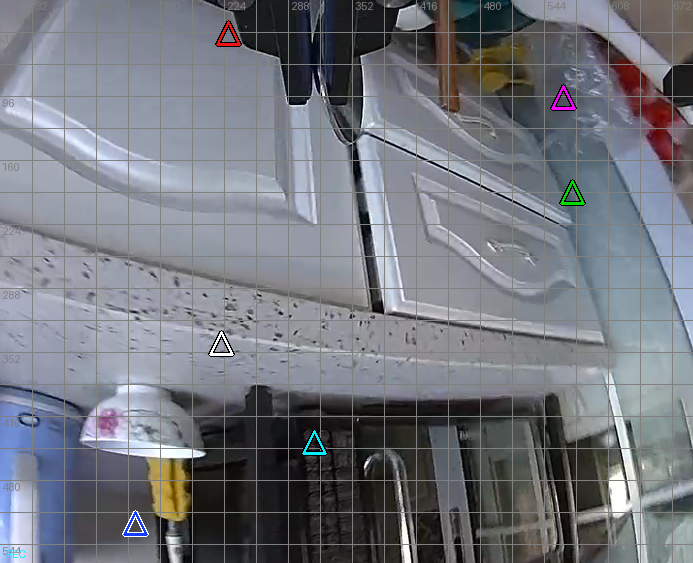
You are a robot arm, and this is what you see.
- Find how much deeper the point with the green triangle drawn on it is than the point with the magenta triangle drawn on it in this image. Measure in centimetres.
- Roughly 19.6 centimeters farther from the camera.
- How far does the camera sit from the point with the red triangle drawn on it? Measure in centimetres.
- Estimated at 48.3 centimeters.
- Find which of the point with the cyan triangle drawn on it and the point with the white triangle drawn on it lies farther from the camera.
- The point with the cyan triangle drawn on it is deeper.
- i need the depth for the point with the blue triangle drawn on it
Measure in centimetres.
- Close to 60.0 centimeters.
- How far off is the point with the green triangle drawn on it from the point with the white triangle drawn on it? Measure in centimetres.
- Approximately 74.1 centimeters.
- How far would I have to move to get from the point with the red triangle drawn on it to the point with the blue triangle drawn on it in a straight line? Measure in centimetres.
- ~70.2 centimeters
